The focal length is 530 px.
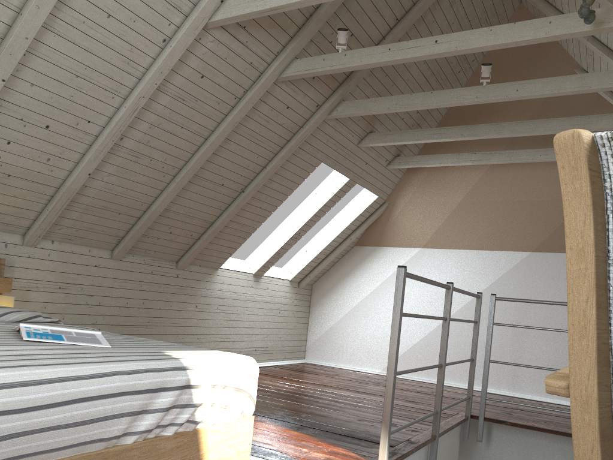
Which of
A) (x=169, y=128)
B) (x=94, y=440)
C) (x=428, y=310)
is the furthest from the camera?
(x=428, y=310)

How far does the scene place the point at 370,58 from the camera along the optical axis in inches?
111

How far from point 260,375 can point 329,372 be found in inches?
33.9

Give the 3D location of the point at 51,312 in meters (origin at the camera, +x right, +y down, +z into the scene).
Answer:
(-1.50, 0.48, 3.06)

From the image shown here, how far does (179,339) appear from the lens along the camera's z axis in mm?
3966

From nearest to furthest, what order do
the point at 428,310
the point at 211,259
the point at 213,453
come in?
the point at 213,453, the point at 211,259, the point at 428,310

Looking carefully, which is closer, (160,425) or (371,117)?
(160,425)

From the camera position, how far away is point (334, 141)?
3937mm

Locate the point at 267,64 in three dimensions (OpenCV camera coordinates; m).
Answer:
(-0.21, -0.90, 3.03)

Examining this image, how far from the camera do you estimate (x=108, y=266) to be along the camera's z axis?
3.42 m

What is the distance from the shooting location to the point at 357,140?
13.4 ft

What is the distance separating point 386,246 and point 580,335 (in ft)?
16.4

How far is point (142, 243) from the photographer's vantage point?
3568 mm

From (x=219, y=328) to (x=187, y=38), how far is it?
8.18 ft

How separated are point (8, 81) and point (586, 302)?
246 centimetres

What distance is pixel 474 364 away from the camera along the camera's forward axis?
3402 mm

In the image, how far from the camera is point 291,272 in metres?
5.34

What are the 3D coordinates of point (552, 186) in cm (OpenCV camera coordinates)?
(201, -35, 439)

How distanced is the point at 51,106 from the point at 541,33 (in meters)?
2.19

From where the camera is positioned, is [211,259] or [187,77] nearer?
[187,77]

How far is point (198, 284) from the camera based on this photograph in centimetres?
415

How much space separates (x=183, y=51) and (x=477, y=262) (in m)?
3.37

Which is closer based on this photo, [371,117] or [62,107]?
[62,107]
